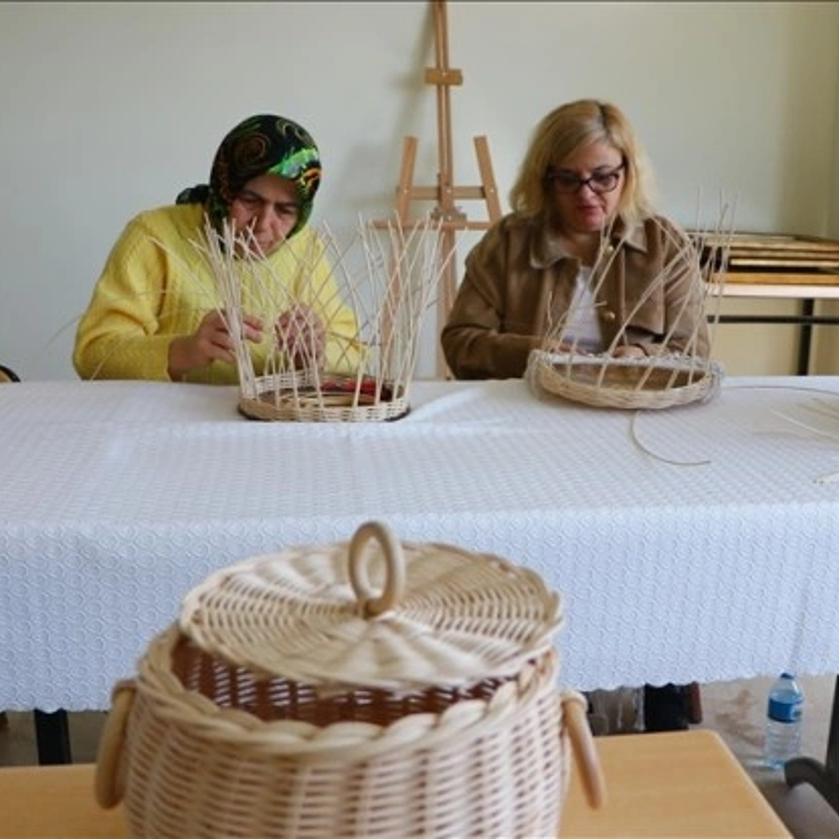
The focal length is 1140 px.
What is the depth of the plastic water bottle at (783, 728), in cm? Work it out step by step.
Opposite edges: (788, 673), (777, 771)
Physical size ~ 20.2 cm
Size in the image = sqrt((788 - 777)**2 + (771 - 673)**2) = 99 px
Depth = focal length * physical size / size in the image = 1140 * 20.2 / 99 = 232.6 cm
